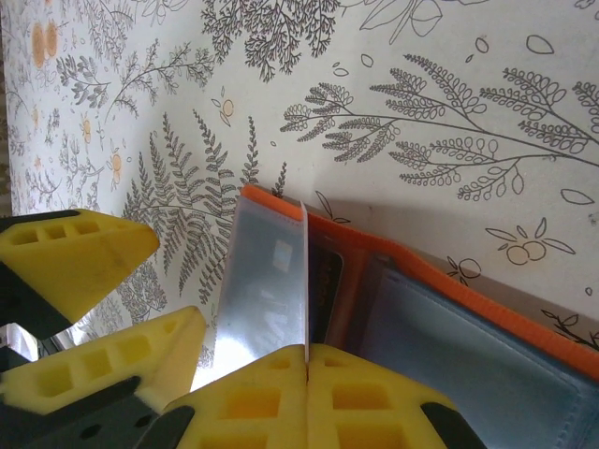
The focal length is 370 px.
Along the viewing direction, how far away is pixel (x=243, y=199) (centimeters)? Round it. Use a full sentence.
Measured from the camera, pixel (x=243, y=199) is 15 centimetres away.

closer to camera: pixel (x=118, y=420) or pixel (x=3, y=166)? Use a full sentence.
In the depth comparison of pixel (x=118, y=420) and pixel (x=3, y=166), the closer one is pixel (x=118, y=420).

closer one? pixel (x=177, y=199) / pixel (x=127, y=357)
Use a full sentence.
Of pixel (x=177, y=199) and pixel (x=127, y=357), the one in front from the camera's view is pixel (x=127, y=357).

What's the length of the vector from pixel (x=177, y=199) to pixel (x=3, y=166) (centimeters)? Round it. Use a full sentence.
The straight-line distance between pixel (x=177, y=199) and pixel (x=3, y=166) is 49 centimetres.

